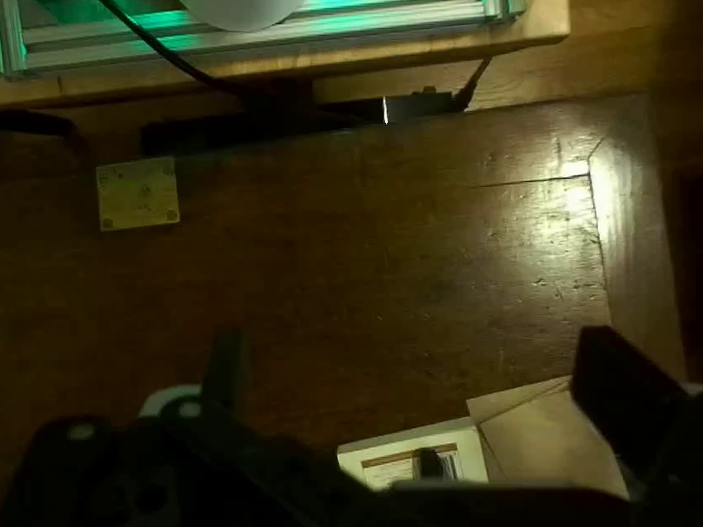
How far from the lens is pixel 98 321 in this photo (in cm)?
56.7

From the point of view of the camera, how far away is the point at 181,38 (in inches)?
22.47

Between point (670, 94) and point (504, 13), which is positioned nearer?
point (504, 13)

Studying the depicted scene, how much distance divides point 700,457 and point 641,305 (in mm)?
517

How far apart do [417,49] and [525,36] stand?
0.10 metres

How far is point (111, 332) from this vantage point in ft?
1.86

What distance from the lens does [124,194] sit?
568 mm

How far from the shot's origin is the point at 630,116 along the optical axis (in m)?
0.57

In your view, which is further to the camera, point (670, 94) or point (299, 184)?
point (670, 94)

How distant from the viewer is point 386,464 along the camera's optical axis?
0.55 meters

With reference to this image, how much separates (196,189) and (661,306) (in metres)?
0.44

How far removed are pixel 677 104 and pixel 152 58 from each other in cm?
114.2

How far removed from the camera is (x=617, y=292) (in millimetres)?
571

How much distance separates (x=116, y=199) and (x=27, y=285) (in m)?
0.12

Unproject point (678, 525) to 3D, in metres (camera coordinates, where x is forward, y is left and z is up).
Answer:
(0.083, -0.042, -0.034)

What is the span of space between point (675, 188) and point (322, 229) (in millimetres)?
1029

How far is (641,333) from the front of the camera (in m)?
0.57

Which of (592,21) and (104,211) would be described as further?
(592,21)

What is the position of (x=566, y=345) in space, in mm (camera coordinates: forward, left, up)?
(569, -194, -75)

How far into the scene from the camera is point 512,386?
1.869ft

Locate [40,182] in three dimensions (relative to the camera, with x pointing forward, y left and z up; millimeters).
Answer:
(571, 302, 79)
